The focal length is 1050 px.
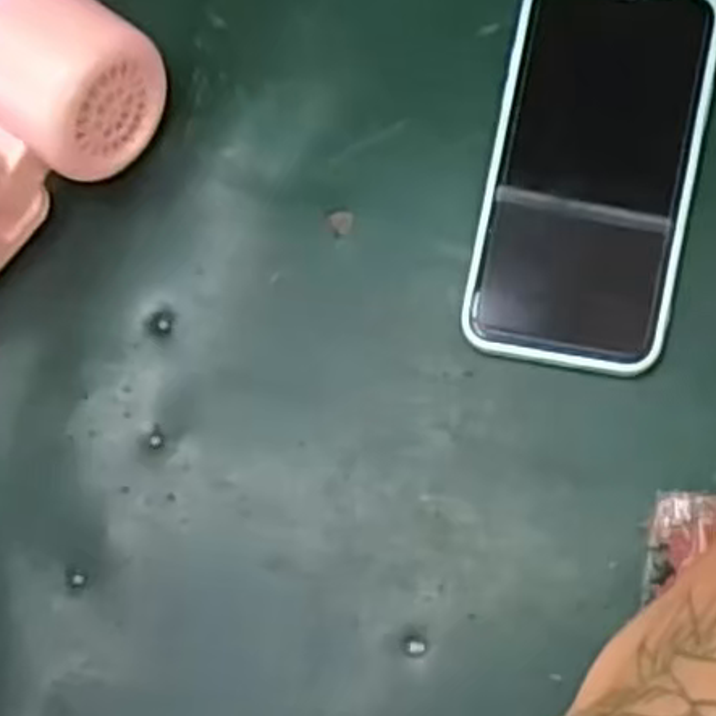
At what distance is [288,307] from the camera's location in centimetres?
41.6

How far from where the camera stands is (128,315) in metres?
0.42

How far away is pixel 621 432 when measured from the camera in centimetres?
37.4

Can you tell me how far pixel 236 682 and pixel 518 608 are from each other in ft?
0.36

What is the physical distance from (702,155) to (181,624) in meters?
0.26

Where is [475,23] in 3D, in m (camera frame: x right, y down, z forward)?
(0.047, -0.124, 0.425)

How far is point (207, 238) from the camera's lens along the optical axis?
42.5cm

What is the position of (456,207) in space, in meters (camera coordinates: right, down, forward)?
(0.038, -0.054, 0.405)

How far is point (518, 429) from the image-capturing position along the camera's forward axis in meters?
0.39

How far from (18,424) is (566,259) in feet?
0.72

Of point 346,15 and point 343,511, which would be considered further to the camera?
point 346,15

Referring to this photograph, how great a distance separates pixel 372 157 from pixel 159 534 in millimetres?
165

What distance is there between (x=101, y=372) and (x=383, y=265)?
11.6 centimetres

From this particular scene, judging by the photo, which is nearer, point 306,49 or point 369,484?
point 369,484

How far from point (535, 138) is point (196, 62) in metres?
0.14

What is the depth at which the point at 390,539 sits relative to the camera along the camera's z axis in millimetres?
386

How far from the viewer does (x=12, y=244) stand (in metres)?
0.43

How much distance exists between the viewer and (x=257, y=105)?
0.43m

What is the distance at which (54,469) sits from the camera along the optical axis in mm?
418

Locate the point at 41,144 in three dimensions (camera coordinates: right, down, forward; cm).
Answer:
(-10.9, -7.1, 40.4)

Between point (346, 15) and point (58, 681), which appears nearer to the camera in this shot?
point (58, 681)
